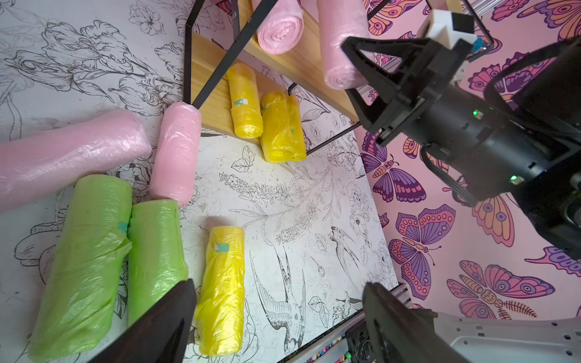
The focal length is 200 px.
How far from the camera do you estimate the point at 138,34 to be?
0.335 metres

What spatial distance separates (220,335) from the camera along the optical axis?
235 mm

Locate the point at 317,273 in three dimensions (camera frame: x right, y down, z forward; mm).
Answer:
(78, 192, 434)

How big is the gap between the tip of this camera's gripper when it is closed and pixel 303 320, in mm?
339

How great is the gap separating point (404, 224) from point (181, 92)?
2.547ft

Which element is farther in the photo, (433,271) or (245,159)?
(433,271)

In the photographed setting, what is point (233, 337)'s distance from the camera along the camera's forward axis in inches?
9.47

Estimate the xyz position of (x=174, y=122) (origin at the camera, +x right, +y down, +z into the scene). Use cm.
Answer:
(-14.8, -7.3, 28.3)

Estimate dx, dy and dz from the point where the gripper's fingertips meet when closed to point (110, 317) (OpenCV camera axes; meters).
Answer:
(-0.152, 0.066, 0.086)

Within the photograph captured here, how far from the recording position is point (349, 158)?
2.430 ft

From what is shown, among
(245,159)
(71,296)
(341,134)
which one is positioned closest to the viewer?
(71,296)

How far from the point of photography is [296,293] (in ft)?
1.241

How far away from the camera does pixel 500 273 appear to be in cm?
54.9

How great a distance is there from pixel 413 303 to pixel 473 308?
154mm

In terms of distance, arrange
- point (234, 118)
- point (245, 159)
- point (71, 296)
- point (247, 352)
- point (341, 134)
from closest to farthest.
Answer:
point (71, 296) → point (247, 352) → point (234, 118) → point (245, 159) → point (341, 134)

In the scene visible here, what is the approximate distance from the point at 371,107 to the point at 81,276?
323mm

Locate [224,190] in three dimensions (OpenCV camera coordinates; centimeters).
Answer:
(-9.7, 2.0, 34.8)

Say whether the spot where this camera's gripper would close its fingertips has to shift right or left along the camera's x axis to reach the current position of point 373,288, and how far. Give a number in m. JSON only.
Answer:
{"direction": "right", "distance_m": 0.043}

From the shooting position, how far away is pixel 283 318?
34.5 cm

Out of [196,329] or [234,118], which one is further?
[234,118]

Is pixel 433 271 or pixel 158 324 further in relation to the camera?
pixel 433 271

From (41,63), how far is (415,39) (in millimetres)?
410

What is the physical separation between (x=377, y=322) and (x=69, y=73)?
0.393 metres

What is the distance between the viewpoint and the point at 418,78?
0.181m

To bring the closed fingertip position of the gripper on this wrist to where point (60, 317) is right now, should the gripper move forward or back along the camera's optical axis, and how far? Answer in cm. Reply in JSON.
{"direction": "forward", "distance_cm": 6.1}

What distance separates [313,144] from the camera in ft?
1.976

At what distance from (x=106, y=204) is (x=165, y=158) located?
8.2 cm
